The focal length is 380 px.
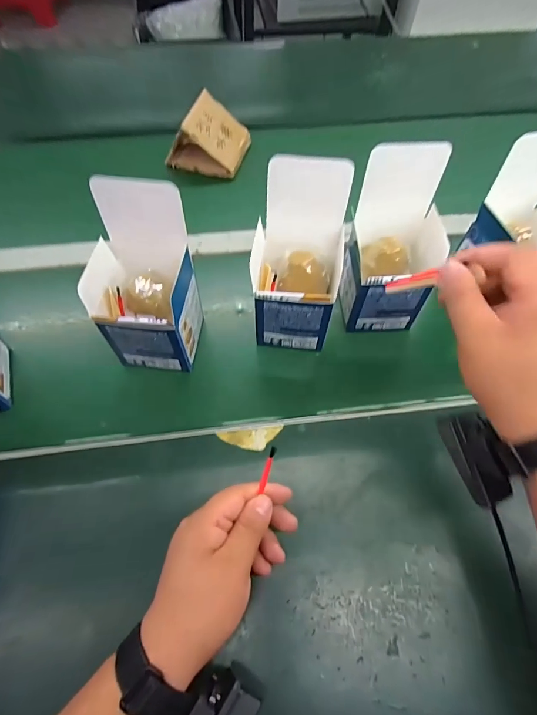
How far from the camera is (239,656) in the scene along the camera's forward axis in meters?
0.311

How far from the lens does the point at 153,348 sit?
0.397 meters

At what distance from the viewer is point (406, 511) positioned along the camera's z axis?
1.196 feet

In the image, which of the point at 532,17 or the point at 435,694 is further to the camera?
the point at 532,17

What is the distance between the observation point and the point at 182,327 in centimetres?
38.5

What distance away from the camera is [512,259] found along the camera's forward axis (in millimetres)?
245

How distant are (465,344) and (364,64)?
0.774 meters

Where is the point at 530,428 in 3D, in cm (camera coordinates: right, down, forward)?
(16.6, 4.5, 24.0)

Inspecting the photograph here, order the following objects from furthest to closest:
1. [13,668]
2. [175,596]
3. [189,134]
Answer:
[189,134] → [13,668] → [175,596]

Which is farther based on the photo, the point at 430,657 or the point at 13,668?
the point at 13,668

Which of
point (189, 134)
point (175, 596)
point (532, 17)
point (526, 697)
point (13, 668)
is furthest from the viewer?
point (532, 17)

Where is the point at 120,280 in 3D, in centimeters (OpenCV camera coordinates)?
(-16.0, -8.3, 40.9)

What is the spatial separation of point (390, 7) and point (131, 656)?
2.344m

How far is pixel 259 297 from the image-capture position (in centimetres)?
38.4

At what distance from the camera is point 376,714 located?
11.27 inches

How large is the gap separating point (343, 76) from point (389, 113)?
12.1 centimetres

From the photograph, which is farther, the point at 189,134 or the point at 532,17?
the point at 532,17

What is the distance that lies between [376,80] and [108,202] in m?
0.682

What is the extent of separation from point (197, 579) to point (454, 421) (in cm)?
22.1

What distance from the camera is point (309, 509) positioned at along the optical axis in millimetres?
370

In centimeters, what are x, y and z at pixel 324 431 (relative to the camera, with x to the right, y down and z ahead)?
(5.9, 7.8, 40.0)

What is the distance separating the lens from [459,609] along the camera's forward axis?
327mm

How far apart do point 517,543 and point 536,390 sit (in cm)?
16.4
